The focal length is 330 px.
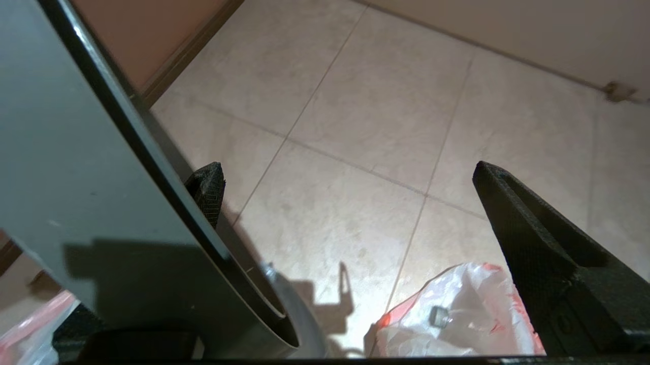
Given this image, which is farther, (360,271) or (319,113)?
(319,113)

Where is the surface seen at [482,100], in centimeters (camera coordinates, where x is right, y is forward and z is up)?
(34.7, 71.2, 18.2)

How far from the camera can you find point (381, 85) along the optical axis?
0.727 meters

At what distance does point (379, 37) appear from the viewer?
80.2 centimetres

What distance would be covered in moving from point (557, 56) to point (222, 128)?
76.3cm

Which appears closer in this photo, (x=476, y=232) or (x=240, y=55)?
(x=476, y=232)

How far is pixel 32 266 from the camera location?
0.557 m

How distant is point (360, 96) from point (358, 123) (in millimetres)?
75

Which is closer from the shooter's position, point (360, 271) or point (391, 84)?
point (360, 271)

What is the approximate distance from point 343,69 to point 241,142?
29.2cm

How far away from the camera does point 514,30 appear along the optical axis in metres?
0.731

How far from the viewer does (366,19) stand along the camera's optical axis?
0.834 m

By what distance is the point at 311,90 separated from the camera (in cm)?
72.1

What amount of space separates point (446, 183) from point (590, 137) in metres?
0.345

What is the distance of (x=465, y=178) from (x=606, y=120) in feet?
1.197

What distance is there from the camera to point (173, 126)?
27.07 inches

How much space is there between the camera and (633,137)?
2.204 ft

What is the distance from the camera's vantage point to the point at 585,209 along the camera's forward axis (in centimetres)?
59.1

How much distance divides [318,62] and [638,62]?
2.197 ft

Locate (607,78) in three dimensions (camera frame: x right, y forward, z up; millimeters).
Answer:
(625, 709, 231)

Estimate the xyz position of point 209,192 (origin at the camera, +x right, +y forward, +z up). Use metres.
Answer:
(-0.031, 0.087, -0.003)
